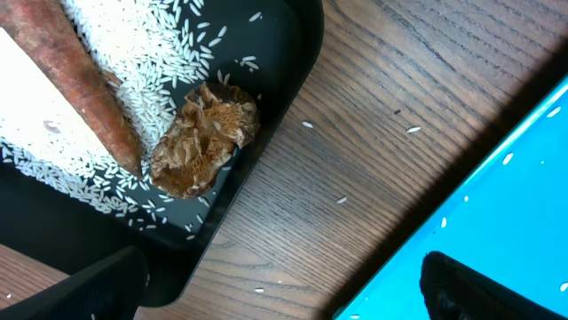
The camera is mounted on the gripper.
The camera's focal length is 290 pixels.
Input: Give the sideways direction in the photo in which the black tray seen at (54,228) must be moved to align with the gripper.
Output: Right
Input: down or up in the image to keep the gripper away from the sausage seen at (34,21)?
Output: Down
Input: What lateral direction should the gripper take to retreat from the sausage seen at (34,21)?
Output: Right
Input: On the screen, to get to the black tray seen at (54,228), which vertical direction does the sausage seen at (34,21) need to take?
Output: Down
